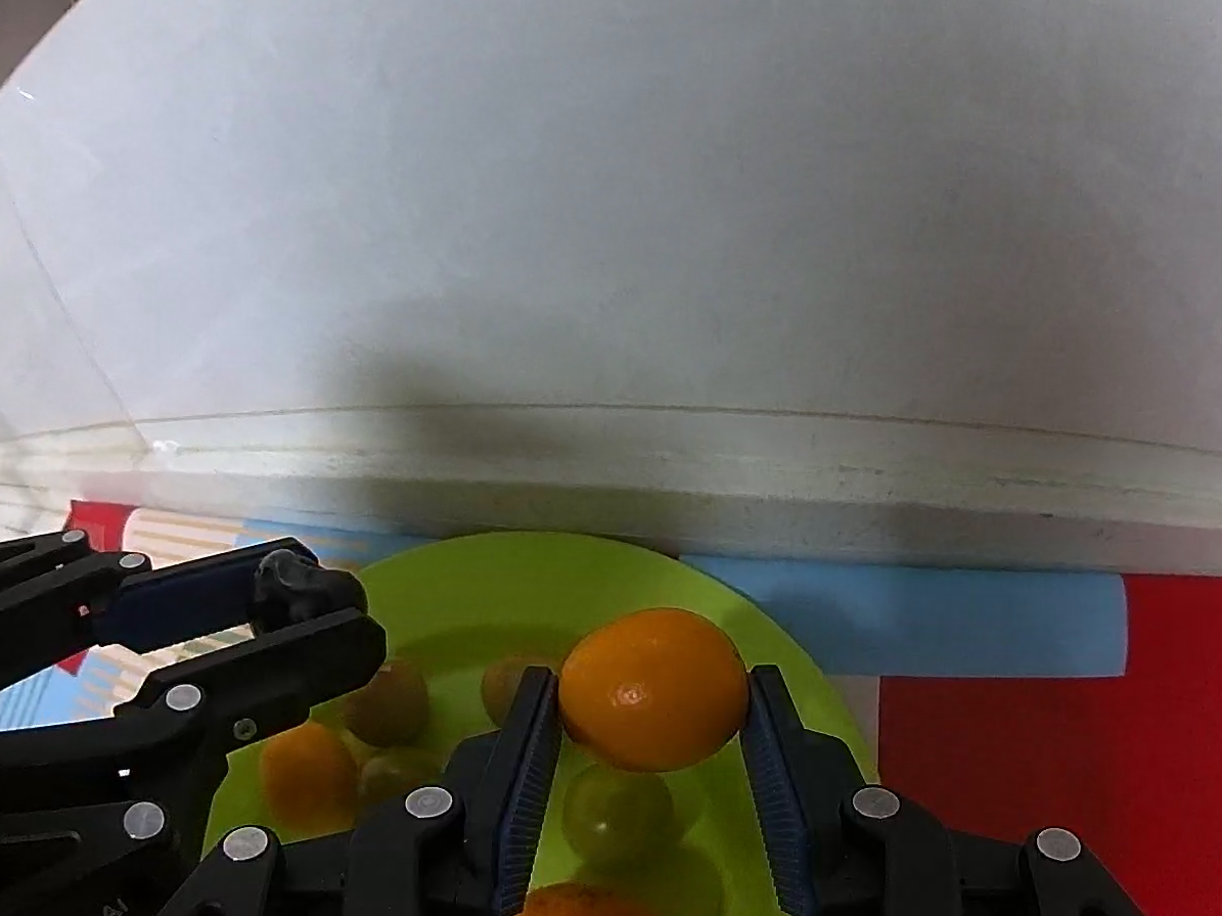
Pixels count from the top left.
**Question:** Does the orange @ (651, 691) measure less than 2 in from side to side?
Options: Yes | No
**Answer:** Yes

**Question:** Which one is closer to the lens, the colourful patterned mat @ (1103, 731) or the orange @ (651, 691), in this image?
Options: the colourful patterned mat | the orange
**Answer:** the orange

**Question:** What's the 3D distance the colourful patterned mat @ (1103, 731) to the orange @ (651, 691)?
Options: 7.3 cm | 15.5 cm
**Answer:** 15.5 cm

